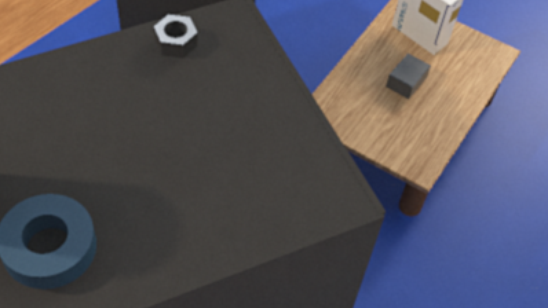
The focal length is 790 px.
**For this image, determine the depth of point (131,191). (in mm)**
592

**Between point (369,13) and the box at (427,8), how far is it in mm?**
197

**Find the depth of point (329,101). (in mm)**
924

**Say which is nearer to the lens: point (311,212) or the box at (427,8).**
point (311,212)

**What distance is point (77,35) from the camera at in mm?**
1071

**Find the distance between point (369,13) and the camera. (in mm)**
1129

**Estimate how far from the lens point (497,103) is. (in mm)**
1044

